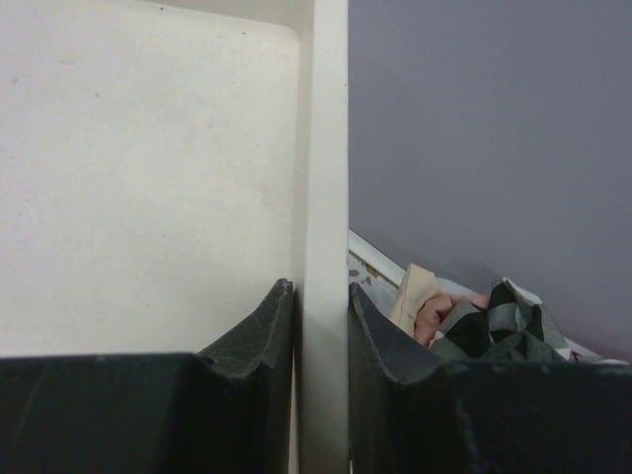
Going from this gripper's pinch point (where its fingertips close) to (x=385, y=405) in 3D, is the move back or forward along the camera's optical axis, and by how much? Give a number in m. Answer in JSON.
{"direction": "back", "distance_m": 0.089}

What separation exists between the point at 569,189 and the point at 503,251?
9.7cm

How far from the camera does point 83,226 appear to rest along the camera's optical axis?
150mm

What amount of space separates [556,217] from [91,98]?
0.31 metres

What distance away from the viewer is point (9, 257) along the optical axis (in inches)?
5.63

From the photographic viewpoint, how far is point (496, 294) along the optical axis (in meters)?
0.32

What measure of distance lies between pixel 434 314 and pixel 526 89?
0.565 ft

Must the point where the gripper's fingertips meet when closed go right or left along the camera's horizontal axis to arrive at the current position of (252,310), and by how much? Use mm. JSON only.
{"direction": "left", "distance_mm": 27}

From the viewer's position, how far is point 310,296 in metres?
0.12

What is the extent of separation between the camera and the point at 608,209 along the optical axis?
262 mm

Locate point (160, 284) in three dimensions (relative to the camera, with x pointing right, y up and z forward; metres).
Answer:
(-0.063, -0.016, 0.150)

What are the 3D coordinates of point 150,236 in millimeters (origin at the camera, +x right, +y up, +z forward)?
(-69, 3, 154)

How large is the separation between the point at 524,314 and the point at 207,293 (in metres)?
0.26

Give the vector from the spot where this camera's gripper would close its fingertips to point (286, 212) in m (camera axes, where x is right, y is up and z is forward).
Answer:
(-0.014, 0.031, 0.017)

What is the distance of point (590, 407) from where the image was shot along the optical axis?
31 millimetres

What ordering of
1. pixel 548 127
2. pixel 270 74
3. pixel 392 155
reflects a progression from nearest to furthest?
pixel 270 74 < pixel 548 127 < pixel 392 155

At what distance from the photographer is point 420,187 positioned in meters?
0.36

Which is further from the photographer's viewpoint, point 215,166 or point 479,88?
point 479,88

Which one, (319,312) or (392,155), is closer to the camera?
(319,312)

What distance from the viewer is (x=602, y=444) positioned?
0.03 metres

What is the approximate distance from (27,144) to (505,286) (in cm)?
32.3

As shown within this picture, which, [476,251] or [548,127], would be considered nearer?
[548,127]

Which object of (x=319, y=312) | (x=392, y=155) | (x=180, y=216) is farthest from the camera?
(x=392, y=155)

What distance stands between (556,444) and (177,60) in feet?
0.65

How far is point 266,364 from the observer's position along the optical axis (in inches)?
2.97

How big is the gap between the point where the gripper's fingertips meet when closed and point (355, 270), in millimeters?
285

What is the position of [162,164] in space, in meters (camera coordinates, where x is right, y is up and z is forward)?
(-0.068, 0.033, 0.163)
